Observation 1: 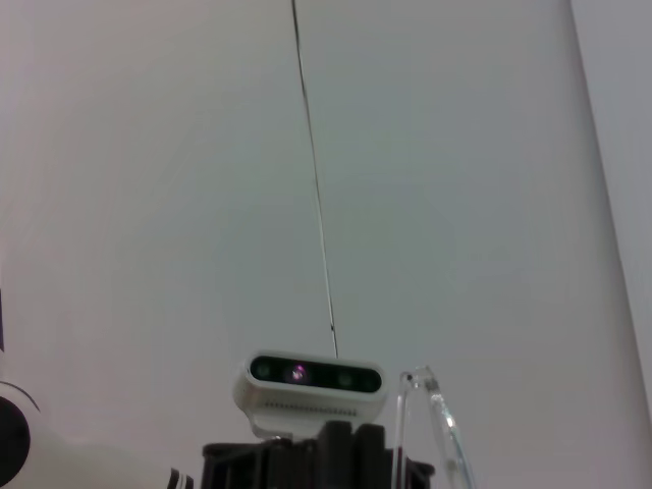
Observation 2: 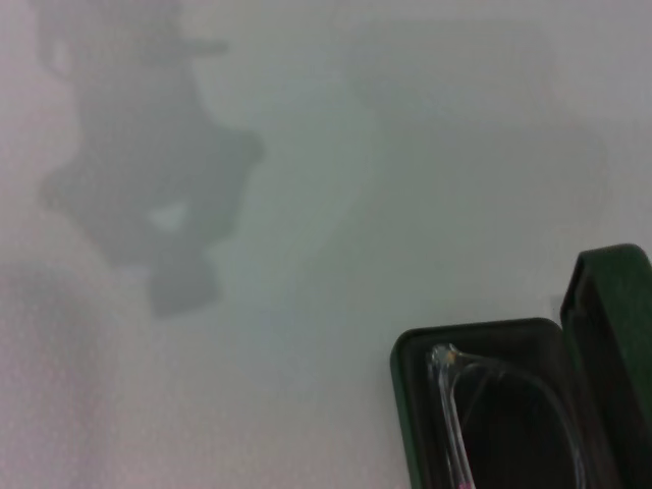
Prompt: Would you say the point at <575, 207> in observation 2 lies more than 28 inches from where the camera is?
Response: Nope.

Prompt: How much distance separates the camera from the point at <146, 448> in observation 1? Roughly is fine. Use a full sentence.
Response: In camera coordinates, the point at <146, 448> in observation 1 has a depth of 28 inches.

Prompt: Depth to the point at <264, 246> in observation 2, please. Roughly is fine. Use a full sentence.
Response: The point at <264, 246> in observation 2 is at a depth of 10 inches.

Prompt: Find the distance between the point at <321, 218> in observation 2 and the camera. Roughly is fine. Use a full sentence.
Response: The depth of the point at <321, 218> in observation 2 is 10 inches.

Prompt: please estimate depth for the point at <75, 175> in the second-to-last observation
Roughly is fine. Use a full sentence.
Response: The point at <75, 175> in the second-to-last observation sits 29 inches from the camera.

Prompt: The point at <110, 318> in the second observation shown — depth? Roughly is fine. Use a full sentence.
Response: Looking through the camera, the point at <110, 318> in the second observation shown is about 9 inches away.

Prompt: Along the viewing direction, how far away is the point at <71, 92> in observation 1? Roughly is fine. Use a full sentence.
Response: From where the picture was taken, the point at <71, 92> in observation 1 is about 30 inches away.

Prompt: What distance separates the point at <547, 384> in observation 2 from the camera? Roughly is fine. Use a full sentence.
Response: The point at <547, 384> in observation 2 lies at roughly 9 inches from the camera.

